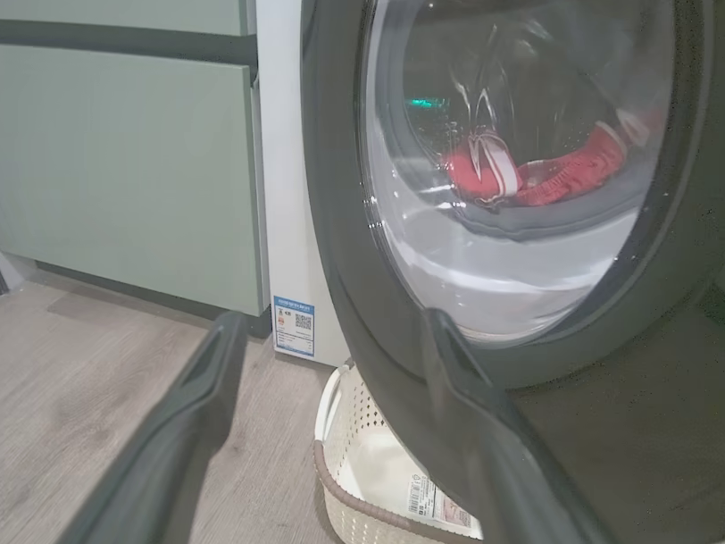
Compute the depth of the point at (4, 490) in camera coordinates. Answer in m. Round it.
About 0.56m
Less than 1.4m from the camera: is that where the point at (63, 112) is?
Yes
At what distance from the camera does the point at (369, 498) appear (m)? Round it.
About 0.58m
Roughly how much farther back than the point at (329, 446) is the point at (303, 264) (m)? Round it.
About 0.12m
